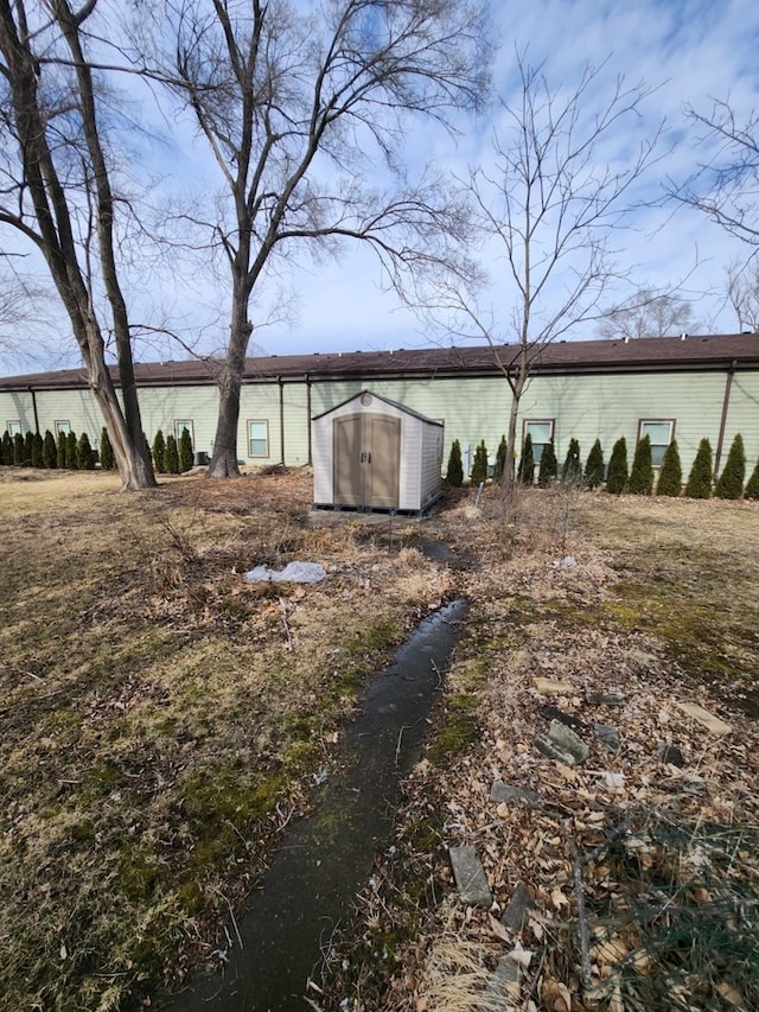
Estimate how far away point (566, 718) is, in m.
2.748
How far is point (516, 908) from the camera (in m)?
1.620
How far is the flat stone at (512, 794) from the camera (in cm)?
216.6
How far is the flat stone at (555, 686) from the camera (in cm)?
302.9
